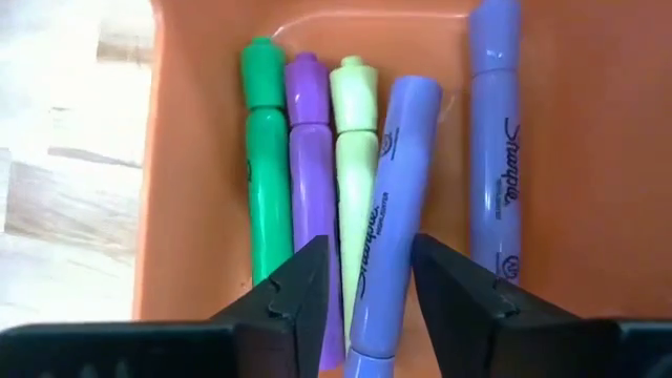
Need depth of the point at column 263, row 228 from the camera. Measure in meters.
0.127
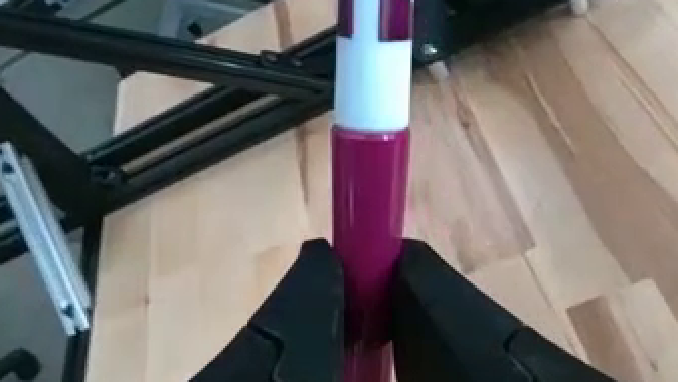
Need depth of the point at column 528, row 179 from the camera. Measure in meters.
0.399
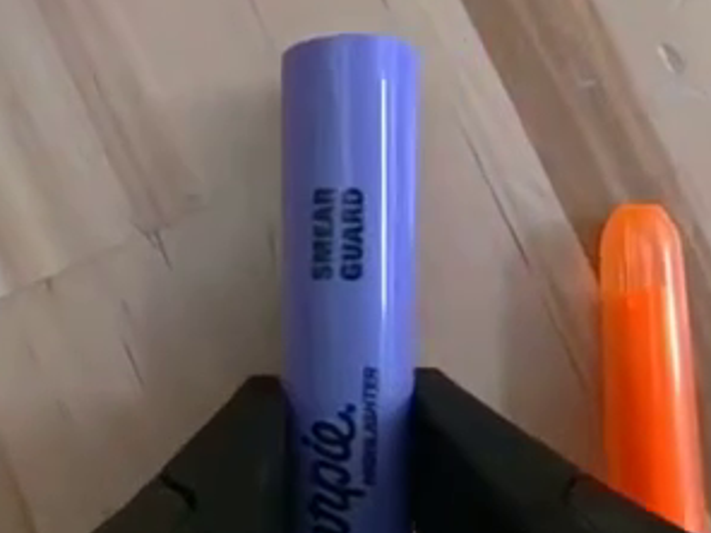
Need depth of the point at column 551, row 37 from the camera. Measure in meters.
0.102
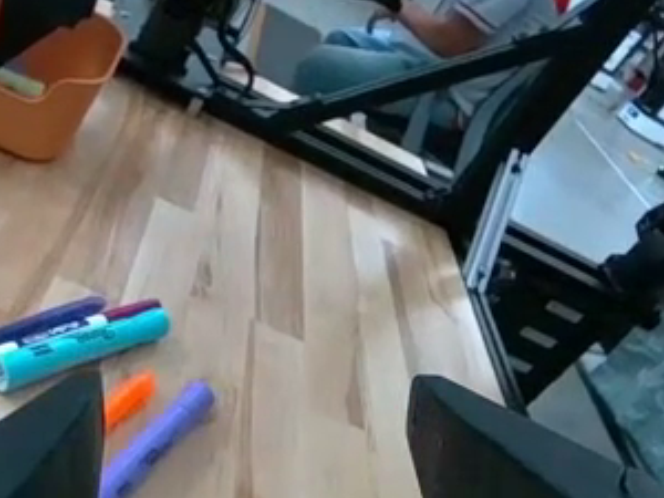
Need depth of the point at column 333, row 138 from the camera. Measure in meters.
0.821
